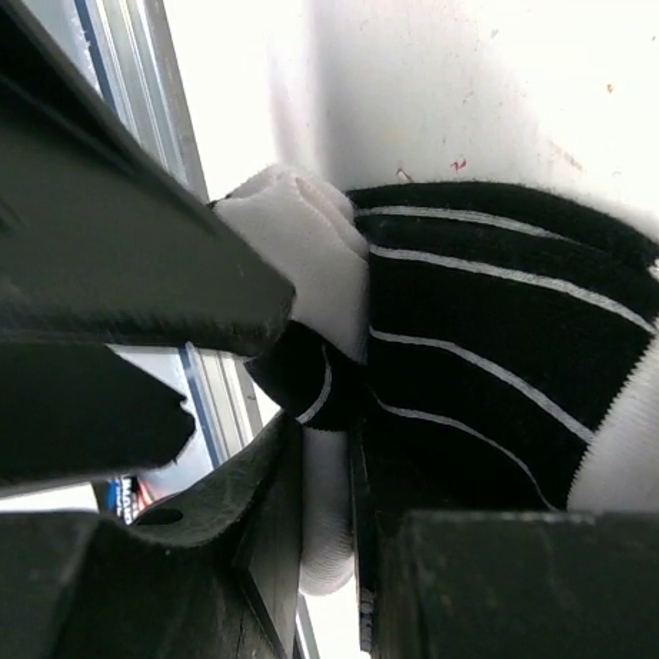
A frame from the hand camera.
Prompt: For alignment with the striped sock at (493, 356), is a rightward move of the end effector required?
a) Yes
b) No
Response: a) Yes

